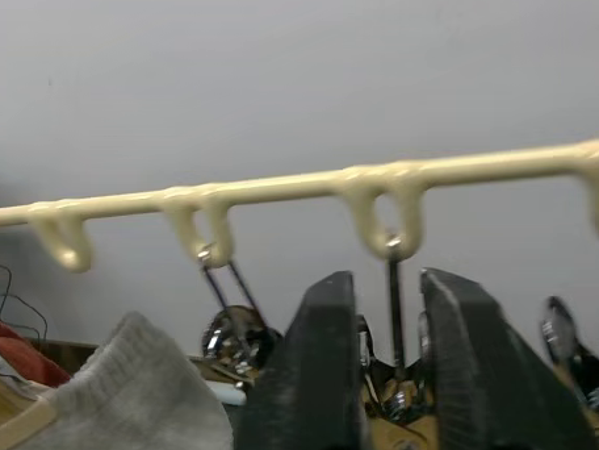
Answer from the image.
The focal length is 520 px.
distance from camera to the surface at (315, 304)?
0.084 meters
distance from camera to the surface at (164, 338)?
0.188 meters
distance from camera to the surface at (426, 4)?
0.701 meters
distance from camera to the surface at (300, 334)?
0.077 meters
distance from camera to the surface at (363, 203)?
0.121 meters
